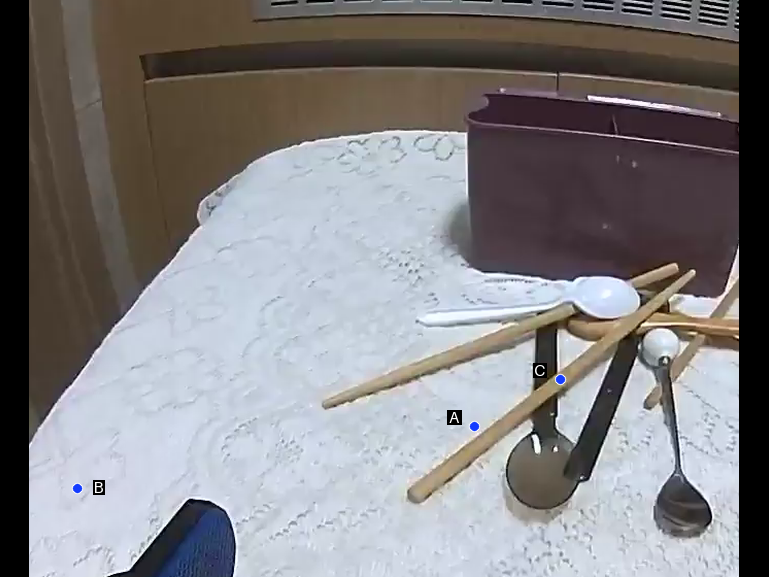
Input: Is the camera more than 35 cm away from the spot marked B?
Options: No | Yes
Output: No
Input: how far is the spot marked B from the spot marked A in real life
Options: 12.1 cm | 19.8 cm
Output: 19.8 cm
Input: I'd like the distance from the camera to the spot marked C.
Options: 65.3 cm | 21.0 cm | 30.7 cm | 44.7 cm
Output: 30.7 cm
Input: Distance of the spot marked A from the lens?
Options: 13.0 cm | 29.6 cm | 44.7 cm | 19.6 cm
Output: 29.6 cm
